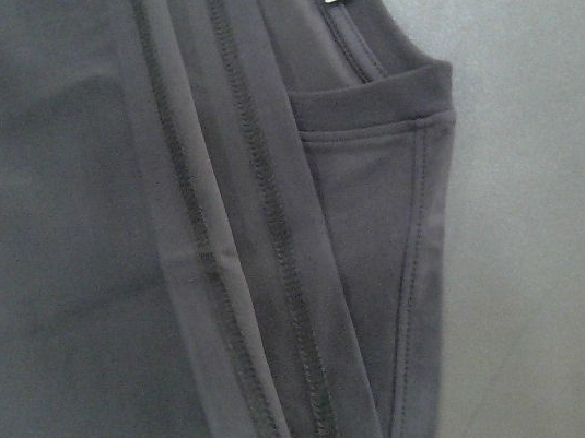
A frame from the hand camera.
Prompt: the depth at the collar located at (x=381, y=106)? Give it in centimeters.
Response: 19.0 centimeters

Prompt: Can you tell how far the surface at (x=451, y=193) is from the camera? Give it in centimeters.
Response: 18.3 centimeters

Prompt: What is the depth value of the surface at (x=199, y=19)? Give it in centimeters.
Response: 21.4 centimeters

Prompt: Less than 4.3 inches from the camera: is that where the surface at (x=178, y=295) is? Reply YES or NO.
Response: NO

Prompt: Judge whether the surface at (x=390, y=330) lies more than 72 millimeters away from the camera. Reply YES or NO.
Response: YES

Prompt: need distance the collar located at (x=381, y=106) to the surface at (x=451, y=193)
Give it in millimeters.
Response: 42 millimeters

